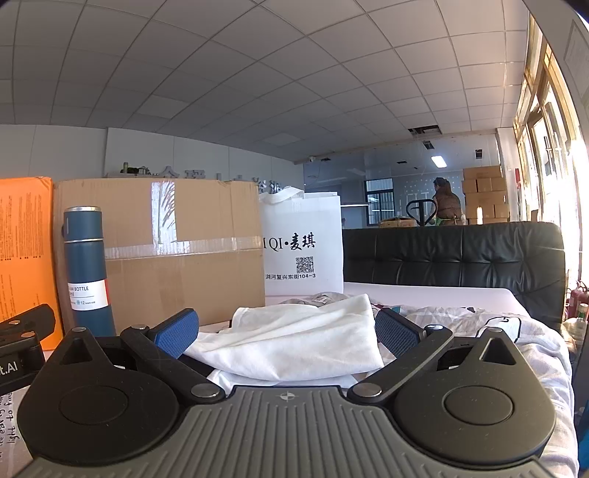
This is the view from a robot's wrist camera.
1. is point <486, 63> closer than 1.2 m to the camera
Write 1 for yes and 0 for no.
0
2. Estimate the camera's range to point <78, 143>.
2.9 m
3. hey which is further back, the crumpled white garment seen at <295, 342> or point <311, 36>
point <311, 36>
